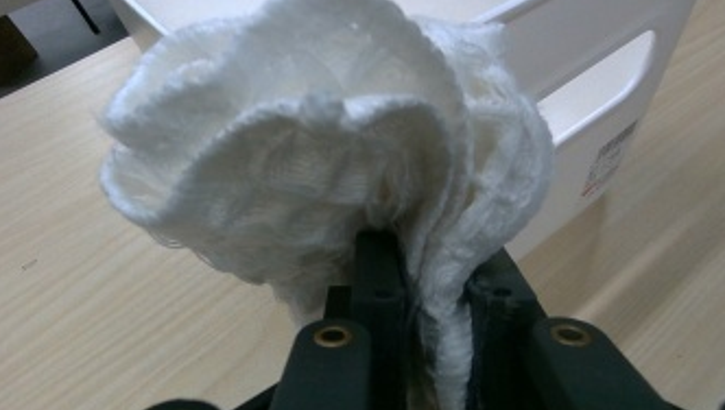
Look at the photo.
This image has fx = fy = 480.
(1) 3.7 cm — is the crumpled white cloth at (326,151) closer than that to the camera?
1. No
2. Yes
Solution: 1.
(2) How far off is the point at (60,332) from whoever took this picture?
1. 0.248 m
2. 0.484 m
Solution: 1.
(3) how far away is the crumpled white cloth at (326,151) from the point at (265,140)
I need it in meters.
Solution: 0.011 m.
